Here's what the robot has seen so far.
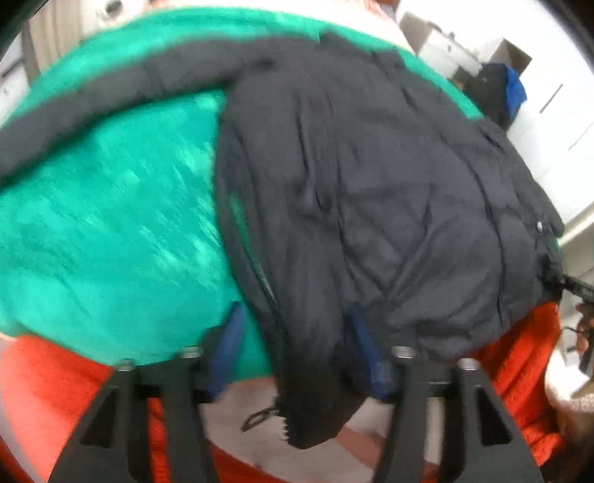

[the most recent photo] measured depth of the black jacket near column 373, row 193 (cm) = 16.0
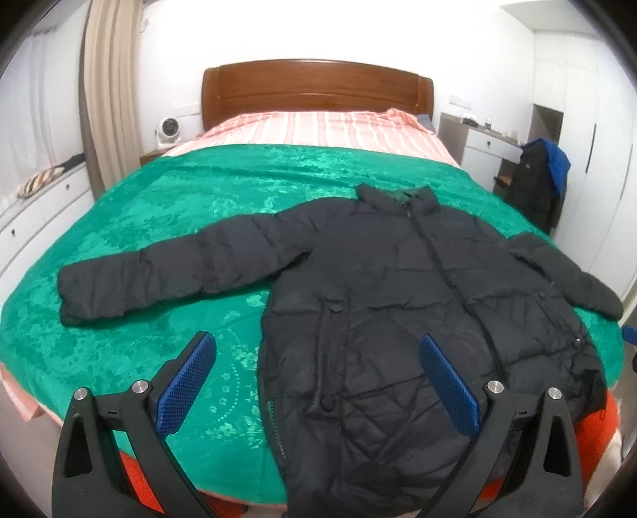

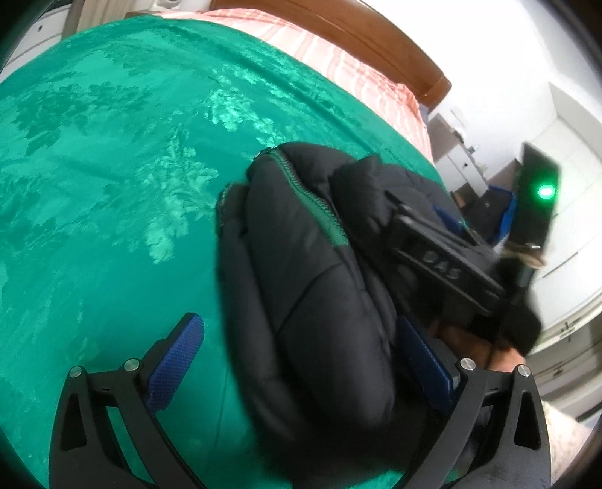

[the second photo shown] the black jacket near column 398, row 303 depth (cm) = 28.0
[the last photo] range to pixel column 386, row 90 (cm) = 116.9
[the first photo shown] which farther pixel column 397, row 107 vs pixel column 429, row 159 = pixel column 397, row 107
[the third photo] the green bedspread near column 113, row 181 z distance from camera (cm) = 13.0
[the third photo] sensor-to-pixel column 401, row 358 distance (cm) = 9.5
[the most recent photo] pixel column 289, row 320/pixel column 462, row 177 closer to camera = pixel column 289, row 320
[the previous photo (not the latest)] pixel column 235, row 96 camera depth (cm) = 142.7
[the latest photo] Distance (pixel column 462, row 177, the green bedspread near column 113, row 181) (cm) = 212.8
